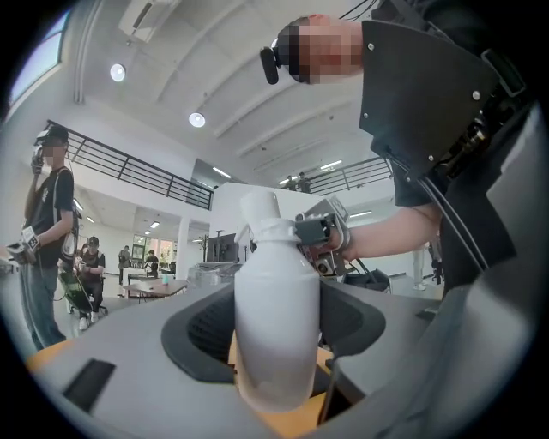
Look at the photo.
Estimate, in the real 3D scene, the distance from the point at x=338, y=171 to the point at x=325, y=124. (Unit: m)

Around 2.88 meters.

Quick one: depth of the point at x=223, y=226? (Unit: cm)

The camera is 496 centimeters from the point at x=223, y=226.

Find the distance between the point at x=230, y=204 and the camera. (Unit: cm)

It's 512 centimeters away.

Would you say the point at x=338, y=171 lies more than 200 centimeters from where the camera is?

Yes.

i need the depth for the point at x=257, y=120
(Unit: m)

5.76 meters from the camera.

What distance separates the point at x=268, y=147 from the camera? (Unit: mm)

Roughly 7421 millimeters from the viewpoint.

